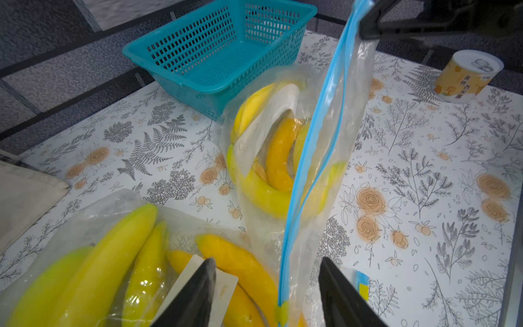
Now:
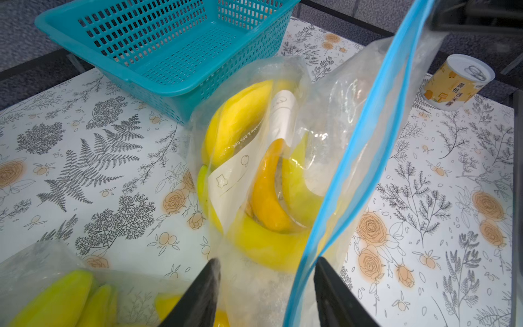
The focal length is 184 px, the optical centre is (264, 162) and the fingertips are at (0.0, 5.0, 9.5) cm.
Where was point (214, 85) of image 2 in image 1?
[240, 87]
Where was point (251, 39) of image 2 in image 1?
[269, 50]
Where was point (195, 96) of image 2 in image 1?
[226, 95]
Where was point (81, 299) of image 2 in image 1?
[150, 225]
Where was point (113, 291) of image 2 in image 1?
[168, 227]
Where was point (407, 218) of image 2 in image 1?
[406, 194]
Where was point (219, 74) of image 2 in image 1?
[244, 78]
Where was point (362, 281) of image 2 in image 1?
[359, 240]
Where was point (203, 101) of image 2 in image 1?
[232, 100]
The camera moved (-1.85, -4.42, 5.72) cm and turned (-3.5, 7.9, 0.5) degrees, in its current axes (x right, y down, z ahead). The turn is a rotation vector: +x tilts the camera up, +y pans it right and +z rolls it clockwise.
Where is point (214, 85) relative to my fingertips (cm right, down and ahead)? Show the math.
Same point in image 1: (240, 87)
Lens distortion: small, but non-square pixels can throw off triangulation
Estimated depth ~ 25.5 cm
Right of the camera ~ -6.9 cm
Down from the camera ~ -9.9 cm
Offset = (right, down, depth) - fingertips = (-6.9, -9.9, 25.5) - (0.0, 5.0, 9.5) = (-6.9, -14.9, 16.0) cm
Between the fingers? no
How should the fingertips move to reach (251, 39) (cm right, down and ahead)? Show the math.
Same point in image 1: (269, 50)
Lens distortion: small
With the camera's turn undone = (269, 50) rotated by (3.5, -7.9, -0.5) degrees = (242, 33)
Shift in x = 242 - 251 = -9 px, too small to triangulate
Estimated depth ~ 24.7 cm
Right of the camera ~ -1.7 cm
Down from the camera ~ -15.5 cm
Offset = (right, down, depth) - fingertips = (-1.7, -15.5, 24.7) - (0.0, 5.0, 9.5) = (-1.7, -20.5, 15.2) cm
Between the fingers? no
